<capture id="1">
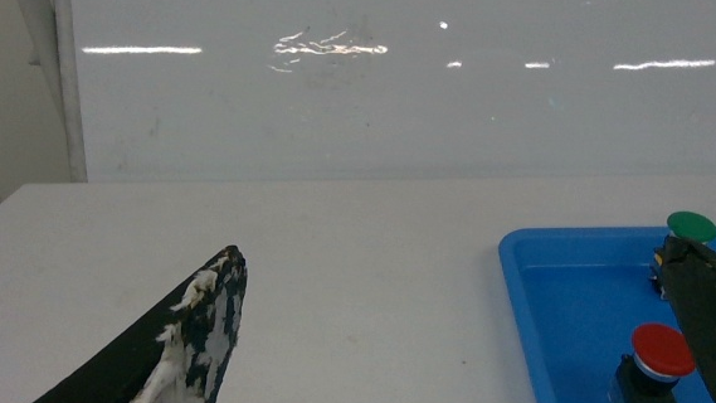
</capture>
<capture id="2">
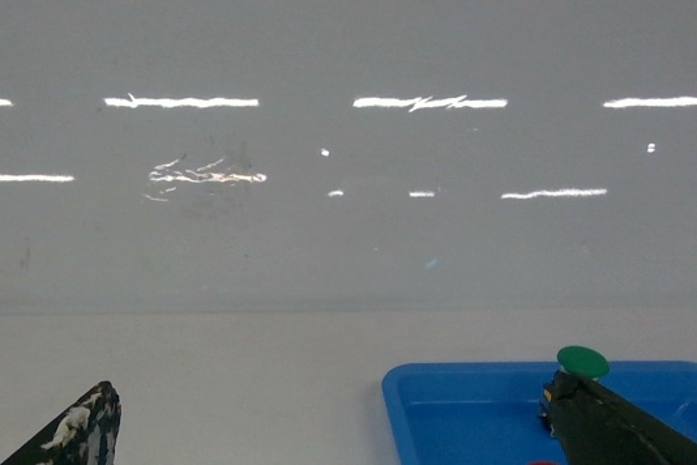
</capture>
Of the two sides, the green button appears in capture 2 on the right.
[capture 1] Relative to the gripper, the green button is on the right.
